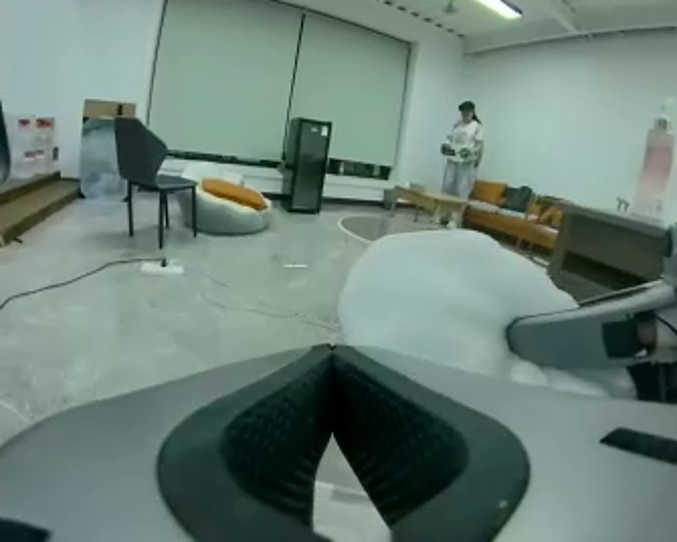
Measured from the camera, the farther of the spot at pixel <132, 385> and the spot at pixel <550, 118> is the spot at pixel <550, 118>.
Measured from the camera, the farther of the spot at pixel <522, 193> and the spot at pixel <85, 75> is the spot at pixel <522, 193>.
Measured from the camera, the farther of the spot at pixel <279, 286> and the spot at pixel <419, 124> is the spot at pixel <419, 124>.
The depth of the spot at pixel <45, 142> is 2.2 m.
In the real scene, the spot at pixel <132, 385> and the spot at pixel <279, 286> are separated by 1.0 m, point to point.
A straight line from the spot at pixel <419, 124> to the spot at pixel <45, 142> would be 4.9 m long.
